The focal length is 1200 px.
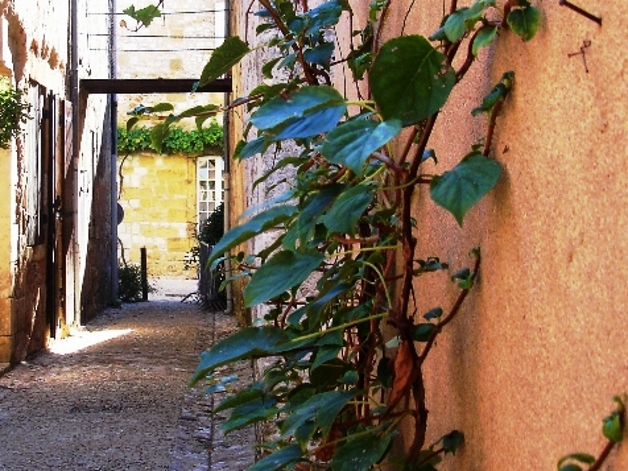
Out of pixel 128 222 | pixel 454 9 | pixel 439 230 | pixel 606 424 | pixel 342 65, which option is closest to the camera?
pixel 606 424

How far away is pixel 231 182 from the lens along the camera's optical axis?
12.8m

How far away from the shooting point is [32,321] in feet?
33.6

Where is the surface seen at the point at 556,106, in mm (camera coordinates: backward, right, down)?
(-1250, 250, -134)

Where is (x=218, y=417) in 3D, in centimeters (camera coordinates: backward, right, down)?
(-694, -55, 105)

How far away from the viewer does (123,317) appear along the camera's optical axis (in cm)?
1517

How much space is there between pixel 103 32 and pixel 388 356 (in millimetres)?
15422

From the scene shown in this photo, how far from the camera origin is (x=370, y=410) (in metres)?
2.08

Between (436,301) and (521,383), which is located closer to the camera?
(521,383)

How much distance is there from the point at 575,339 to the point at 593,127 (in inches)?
8.2

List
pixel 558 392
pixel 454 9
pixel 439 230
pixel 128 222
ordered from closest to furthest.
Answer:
pixel 558 392
pixel 454 9
pixel 439 230
pixel 128 222

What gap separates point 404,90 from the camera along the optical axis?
1411 millimetres

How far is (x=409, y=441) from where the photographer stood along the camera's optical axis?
2.37 metres

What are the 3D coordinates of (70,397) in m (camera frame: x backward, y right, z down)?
(-7.72, -1.57, 1.05)

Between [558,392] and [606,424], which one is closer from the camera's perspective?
[606,424]

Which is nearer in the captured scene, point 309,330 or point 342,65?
point 309,330

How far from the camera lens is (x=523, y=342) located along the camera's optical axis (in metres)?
1.39

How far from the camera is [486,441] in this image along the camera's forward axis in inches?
63.0

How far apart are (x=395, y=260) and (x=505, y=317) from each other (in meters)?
0.72

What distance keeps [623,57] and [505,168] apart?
411mm

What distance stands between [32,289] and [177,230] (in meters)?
15.6

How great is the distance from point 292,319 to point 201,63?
2072cm

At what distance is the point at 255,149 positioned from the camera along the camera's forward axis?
83.5 inches
